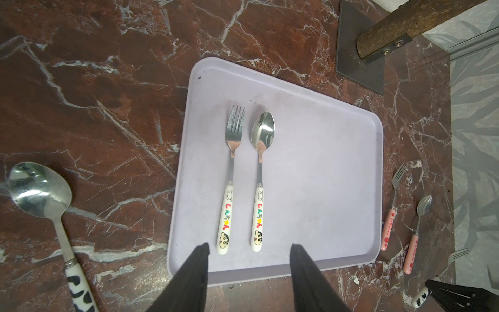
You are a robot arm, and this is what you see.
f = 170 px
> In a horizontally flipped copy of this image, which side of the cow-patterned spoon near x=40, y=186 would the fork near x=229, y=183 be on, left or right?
left
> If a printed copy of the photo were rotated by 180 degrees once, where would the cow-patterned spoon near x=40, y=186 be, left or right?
right
